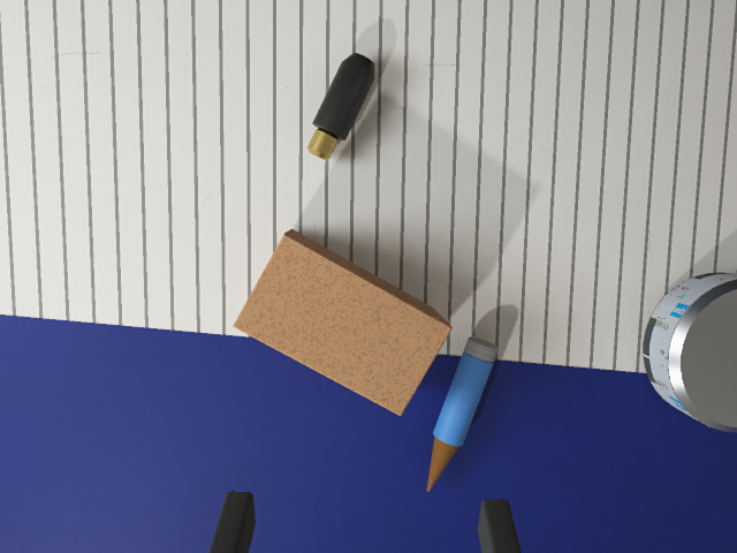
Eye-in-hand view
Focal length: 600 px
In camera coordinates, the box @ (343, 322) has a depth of 28.1cm.
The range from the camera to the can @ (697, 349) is 31.4cm.
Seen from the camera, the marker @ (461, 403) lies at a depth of 32.8cm.
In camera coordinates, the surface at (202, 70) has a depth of 31.7cm.
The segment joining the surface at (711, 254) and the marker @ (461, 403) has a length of 17.0cm.
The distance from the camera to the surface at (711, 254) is 34.6cm.
